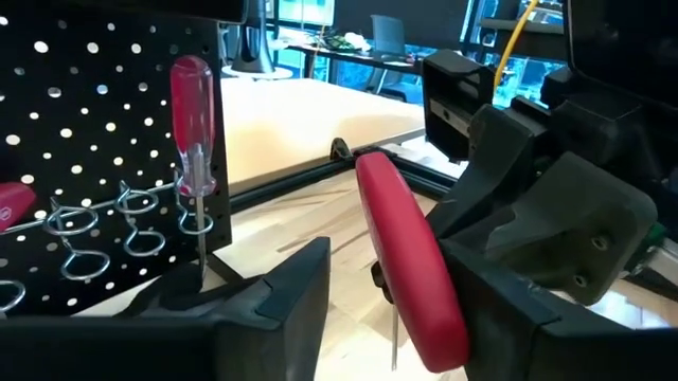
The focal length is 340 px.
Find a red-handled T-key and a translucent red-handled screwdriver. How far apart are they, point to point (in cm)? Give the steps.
Red-handled T-key: pixel (406, 245), depth ≈ 9.2 cm
Translucent red-handled screwdriver: pixel (192, 79), depth ≈ 20.1 cm
Offset across the image ≈ 13.3 cm
Depth offset = 20.1 - 9.2 = 10.9 cm
Distance = √(offset across the image² + depth offset²) = √(13.3² + 10.9²) = 17.2 cm
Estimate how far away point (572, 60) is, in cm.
13.2
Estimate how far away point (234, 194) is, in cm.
46.1
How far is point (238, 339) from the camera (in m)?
0.042
